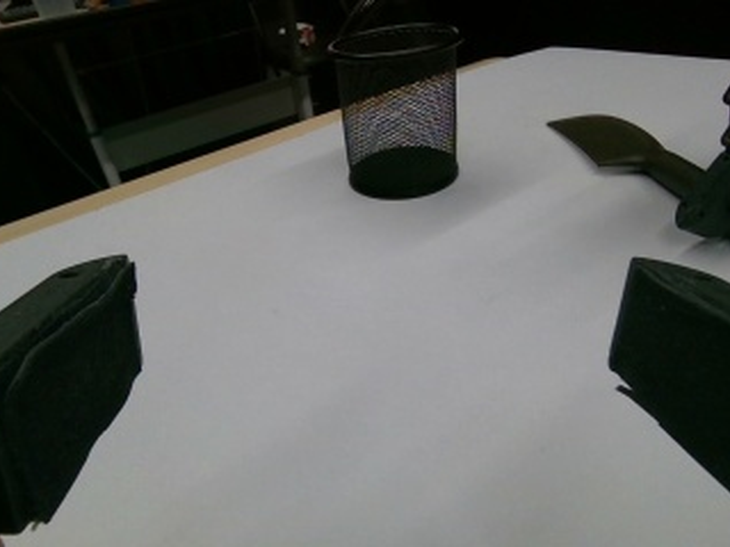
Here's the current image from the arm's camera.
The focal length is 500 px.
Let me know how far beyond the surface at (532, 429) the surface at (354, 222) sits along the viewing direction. 15cm
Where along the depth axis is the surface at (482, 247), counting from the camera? 30cm
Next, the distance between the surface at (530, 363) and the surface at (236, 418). 13cm
